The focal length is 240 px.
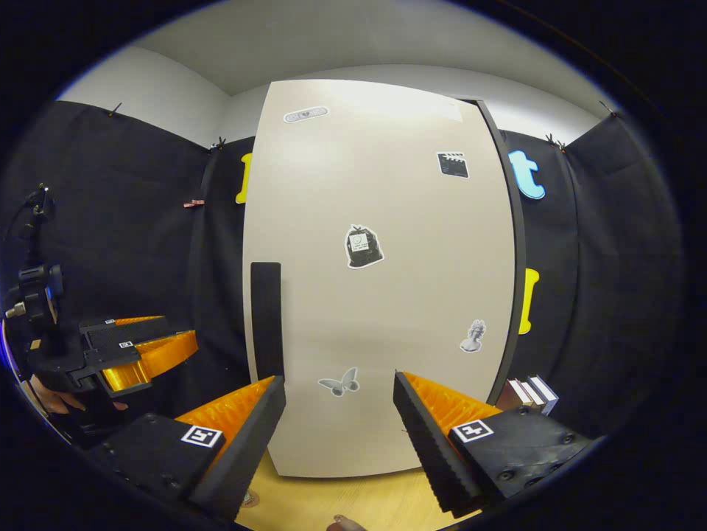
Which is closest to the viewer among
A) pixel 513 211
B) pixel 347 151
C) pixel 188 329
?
pixel 513 211

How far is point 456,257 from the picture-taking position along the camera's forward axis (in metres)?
0.295

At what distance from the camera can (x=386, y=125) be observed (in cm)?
32.0

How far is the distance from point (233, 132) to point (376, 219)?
4.664 feet

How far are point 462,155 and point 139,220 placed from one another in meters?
1.104

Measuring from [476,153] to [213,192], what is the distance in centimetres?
112.1

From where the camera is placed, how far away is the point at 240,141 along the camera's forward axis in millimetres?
987

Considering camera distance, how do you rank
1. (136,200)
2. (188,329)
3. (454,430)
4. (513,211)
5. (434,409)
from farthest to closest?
(188,329)
(136,200)
(513,211)
(434,409)
(454,430)

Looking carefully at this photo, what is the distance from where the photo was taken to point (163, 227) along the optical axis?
0.777 meters

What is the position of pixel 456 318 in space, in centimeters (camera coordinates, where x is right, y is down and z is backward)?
(14.1, 7.9, -29.2)

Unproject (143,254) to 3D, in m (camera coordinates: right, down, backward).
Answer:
(-0.855, -0.058, -0.688)

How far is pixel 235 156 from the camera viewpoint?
0.975 meters

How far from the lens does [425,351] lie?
0.971 feet

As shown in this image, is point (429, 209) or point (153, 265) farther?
point (153, 265)

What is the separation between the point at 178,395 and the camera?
2.365 ft

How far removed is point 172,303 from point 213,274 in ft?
0.809

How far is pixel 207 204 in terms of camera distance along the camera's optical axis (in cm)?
96.3

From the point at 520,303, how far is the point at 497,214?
14.5 centimetres

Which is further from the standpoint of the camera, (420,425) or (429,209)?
(429,209)

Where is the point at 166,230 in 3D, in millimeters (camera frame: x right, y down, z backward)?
(-819, -185, -797)

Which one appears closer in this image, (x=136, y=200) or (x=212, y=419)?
(x=212, y=419)

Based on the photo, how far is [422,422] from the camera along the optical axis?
8.2 cm

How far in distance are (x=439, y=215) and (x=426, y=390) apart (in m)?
0.256
